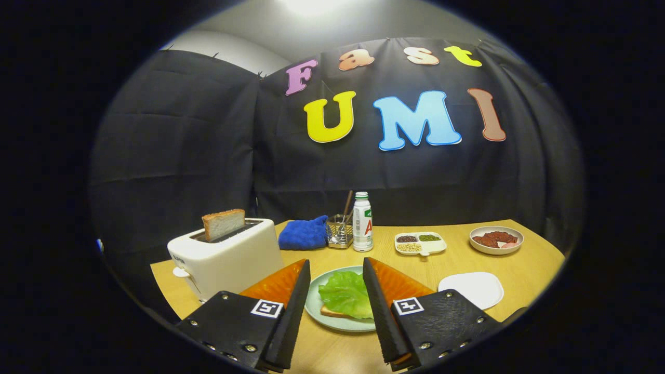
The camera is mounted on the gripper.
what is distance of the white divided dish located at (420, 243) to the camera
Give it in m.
0.451
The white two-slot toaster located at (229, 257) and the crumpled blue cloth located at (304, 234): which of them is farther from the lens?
crumpled blue cloth
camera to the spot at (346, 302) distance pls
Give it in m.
0.219
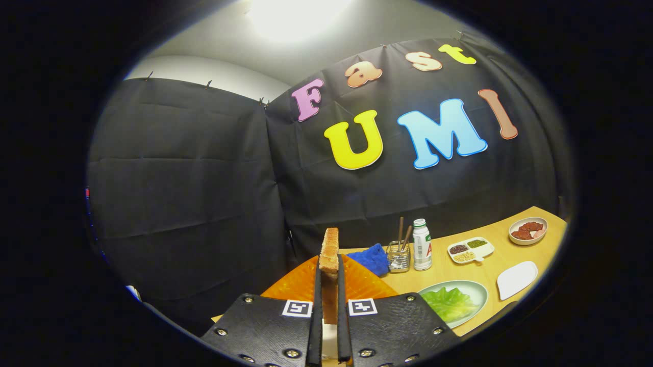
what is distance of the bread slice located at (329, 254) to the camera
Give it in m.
0.129
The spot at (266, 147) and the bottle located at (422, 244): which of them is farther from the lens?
spot at (266, 147)
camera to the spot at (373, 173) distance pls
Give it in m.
0.758
